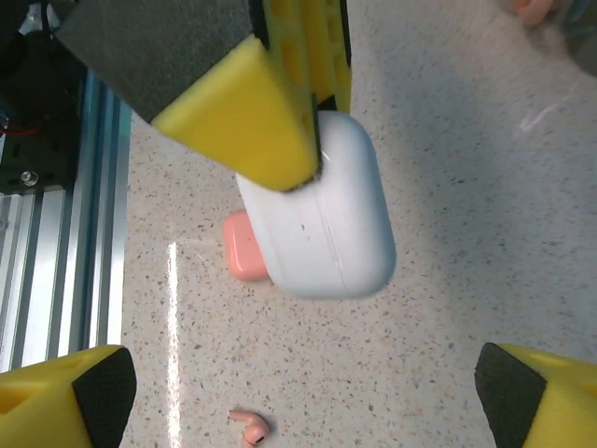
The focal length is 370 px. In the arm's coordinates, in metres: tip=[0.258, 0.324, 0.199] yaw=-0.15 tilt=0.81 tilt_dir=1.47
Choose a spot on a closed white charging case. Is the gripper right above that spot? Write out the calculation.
Closed white charging case: pixel (322, 210)
Where the gripper would land: (320, 361)
Error right in the image ≈ 0.006 m
Error up in the image ≈ 0.040 m
Image right, in the arm's axes = (cos(yaw), sin(yaw)) = (cos(-0.15), sin(-0.15)) = (0.989, -0.149)
Image up, in the arm's axes = (-sin(yaw), cos(yaw)) = (0.149, 0.989)
Move = error right * image right + error up * image up = 0.006 * (0.989, -0.149) + 0.040 * (0.149, 0.989) = (0.012, 0.039) m
New position = tip + move = (0.258, 0.324) + (0.012, 0.039) = (0.270, 0.363) m
Distance to move = sqrt(0.012^2 + 0.039^2) = 0.041 m
Lined up (within 0.02 m)? 0.041 >= 0.02, so no
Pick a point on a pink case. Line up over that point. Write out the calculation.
Pink case: pixel (244, 250)
Where the gripper would land: (320, 361)
Error right in the image ≈ -0.056 m
Error up in the image ≈ 0.083 m
Image right, in the arm's axes = (cos(yaw), sin(yaw)) = (cos(-0.15), sin(-0.15)) = (0.989, -0.149)
Image up, in the arm's axes = (-sin(yaw), cos(yaw)) = (0.149, 0.989)
Move = error right * image right + error up * image up = -0.056 * (0.989, -0.149) + 0.083 * (0.149, 0.989) = (-0.043, 0.090) m
New position = tip + move = (0.258, 0.324) + (-0.043, 0.090) = (0.215, 0.414) m
Distance to move = sqrt((-0.043)^2 + 0.090^2) = 0.100 m
Lined up already (within 0.02 m)? 0.100 >= 0.02, so no
